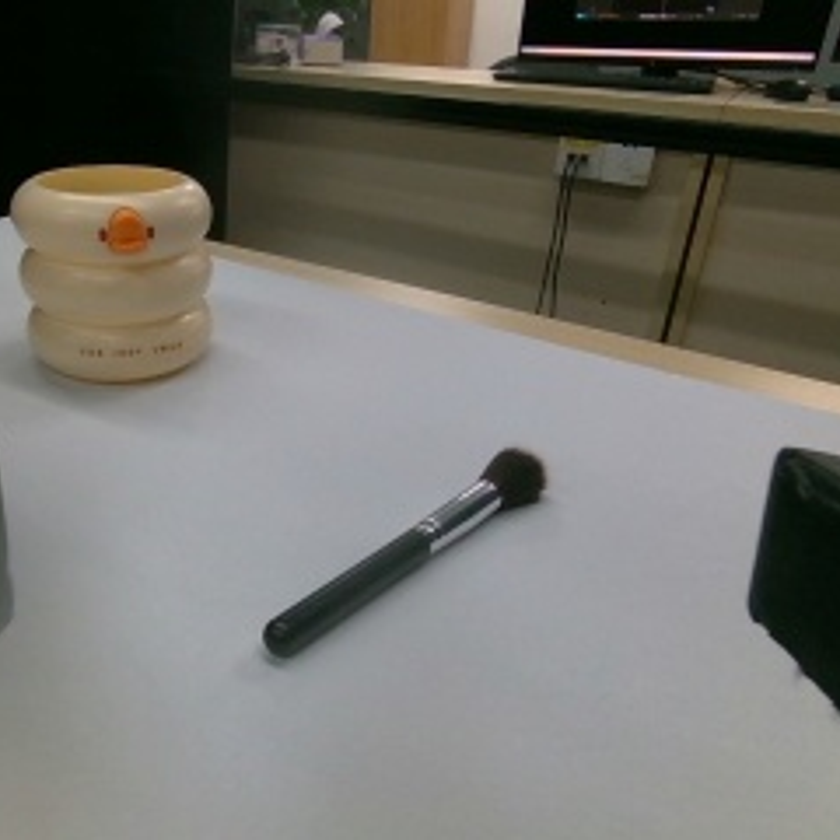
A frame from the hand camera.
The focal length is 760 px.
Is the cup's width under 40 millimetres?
no

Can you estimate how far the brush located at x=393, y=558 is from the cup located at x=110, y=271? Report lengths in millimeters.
205 millimetres

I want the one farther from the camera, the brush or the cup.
the cup

